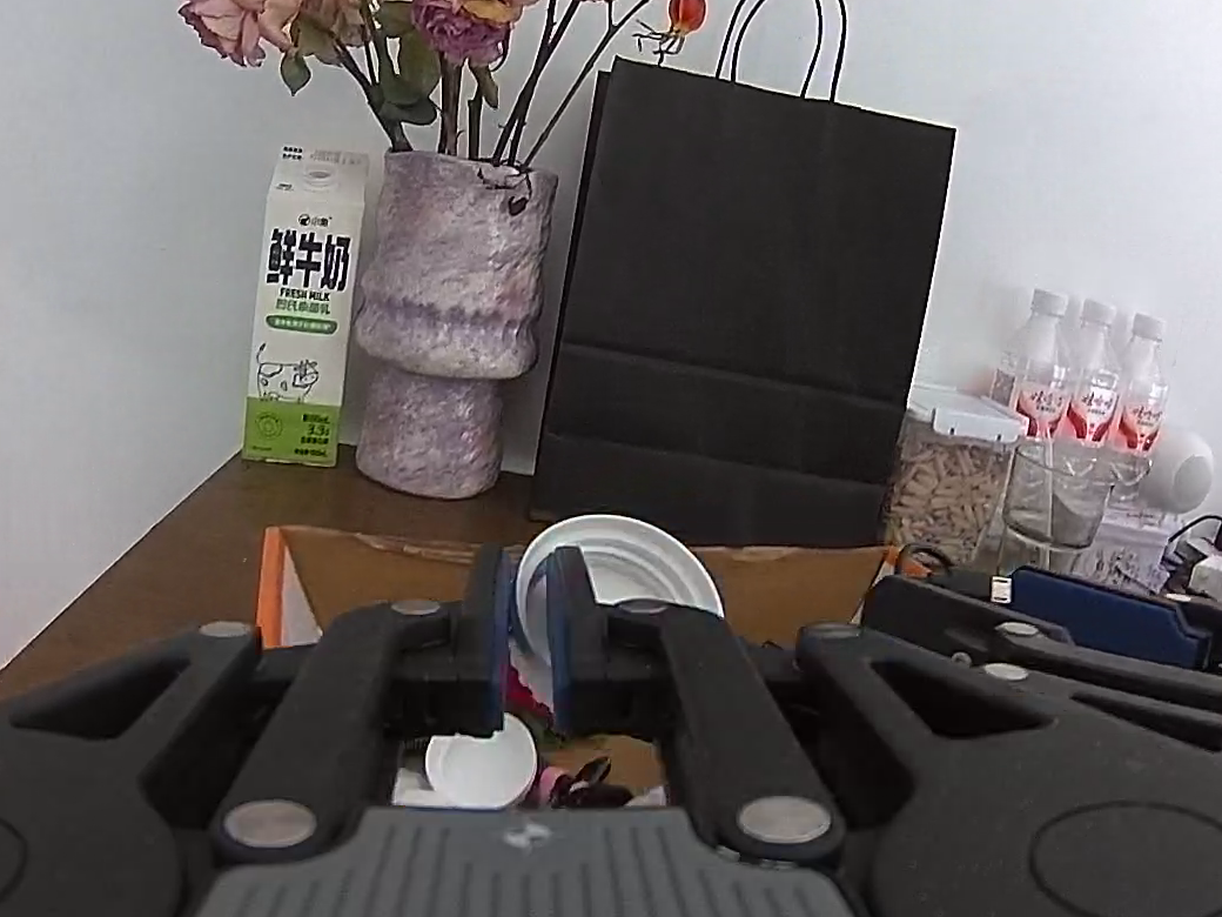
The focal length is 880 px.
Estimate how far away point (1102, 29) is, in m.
0.635
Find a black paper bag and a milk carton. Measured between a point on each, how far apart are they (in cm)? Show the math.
Black paper bag: at (756, 235), depth ≈ 58.8 cm
Milk carton: at (317, 192), depth ≈ 61.0 cm
Difference in the image plane ≈ 30.9 cm
Depth difference = 61.0 - 58.8 = 2.2 cm
Straight-line distance = √(difference in the image plane² + depth difference²) = √(30.9² + 2.2²) = 31.0 cm
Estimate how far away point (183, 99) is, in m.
0.690
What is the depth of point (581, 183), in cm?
66.7
